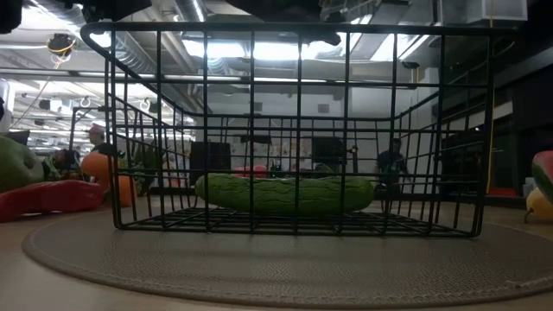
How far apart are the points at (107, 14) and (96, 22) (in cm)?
2.5
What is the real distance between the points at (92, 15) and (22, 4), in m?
0.128
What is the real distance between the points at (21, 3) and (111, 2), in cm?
14.5
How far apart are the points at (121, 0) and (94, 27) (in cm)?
6.8
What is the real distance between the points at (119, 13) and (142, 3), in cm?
5.0
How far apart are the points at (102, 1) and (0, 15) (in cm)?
13.0
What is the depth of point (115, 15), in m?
0.494
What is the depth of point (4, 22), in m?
0.394
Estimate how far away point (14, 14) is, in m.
0.398
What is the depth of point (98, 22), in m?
0.495
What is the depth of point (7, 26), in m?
0.401
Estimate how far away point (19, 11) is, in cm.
40.5
